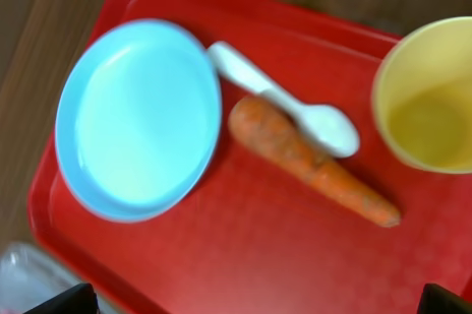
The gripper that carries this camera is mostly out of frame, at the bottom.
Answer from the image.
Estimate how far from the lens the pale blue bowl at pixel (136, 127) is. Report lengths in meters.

0.318 meters.

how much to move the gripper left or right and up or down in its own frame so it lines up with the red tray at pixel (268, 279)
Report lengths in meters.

Right: 0.006 meters, down: 0.118 meters.

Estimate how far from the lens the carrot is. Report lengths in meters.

0.240 meters.

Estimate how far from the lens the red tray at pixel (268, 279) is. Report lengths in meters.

0.271 meters.

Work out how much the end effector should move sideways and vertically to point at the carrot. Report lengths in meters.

Right: 0.001 meters, up: 0.003 meters.

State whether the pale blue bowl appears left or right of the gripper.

Left.

